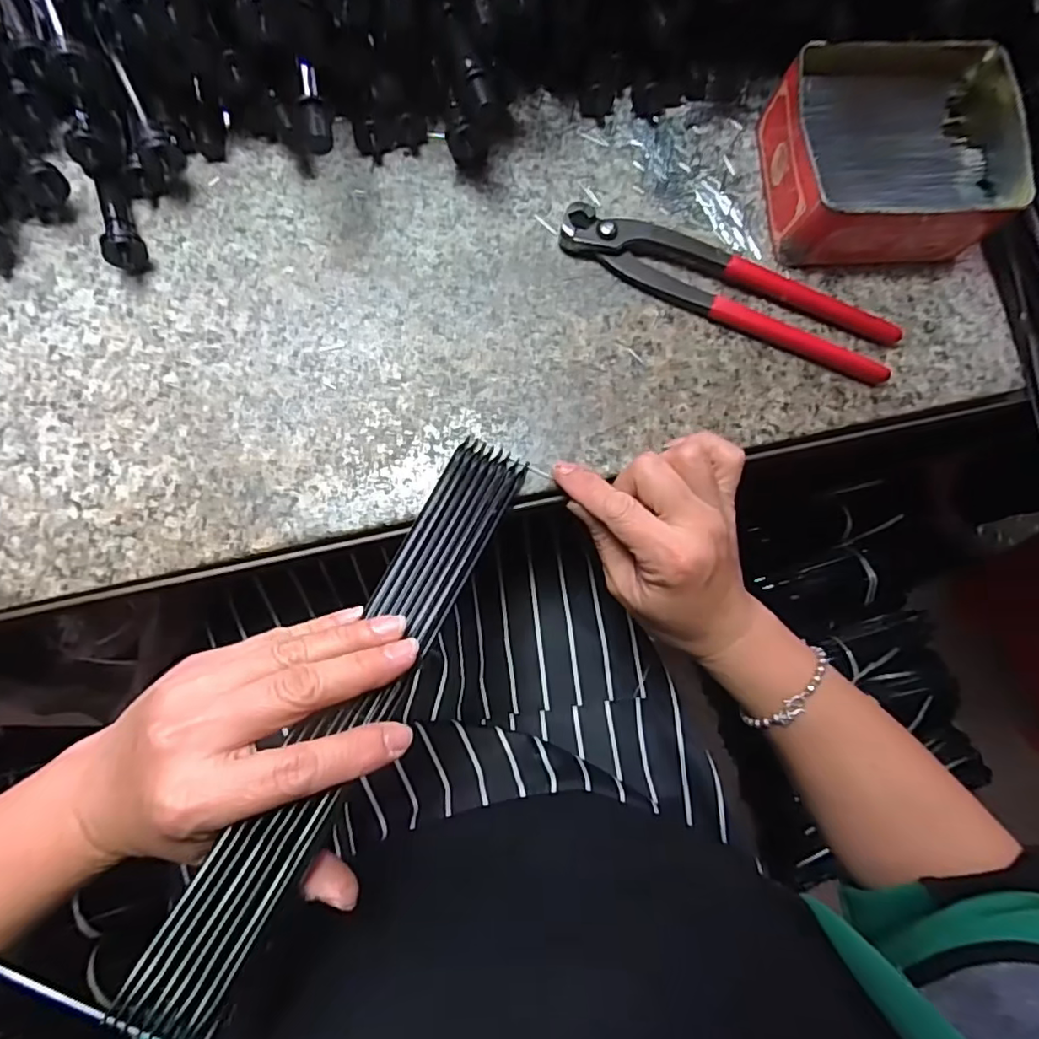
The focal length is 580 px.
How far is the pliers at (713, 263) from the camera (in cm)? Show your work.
Edge pixels: (559, 232), (889, 369)
Real size across the line of sight ≈ 19.8 cm
Size in pixels = √((889 − 559)² + (369 − 232)²) = 357 px
Distance = focal length × real size ÷ size in pixels = 580 × 19.8 ÷ 357 = 32.2 cm
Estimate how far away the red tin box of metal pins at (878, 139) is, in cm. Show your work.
Edge pixels: (758, 153), (1032, 153)
Real size across the line of sight ≈ 15.0 cm
Size in pixels = 1032 − 758 = 274 px
Distance = focal length × real size ÷ size in pixels = 580 × 15.0 ÷ 274 = 31.8 cm
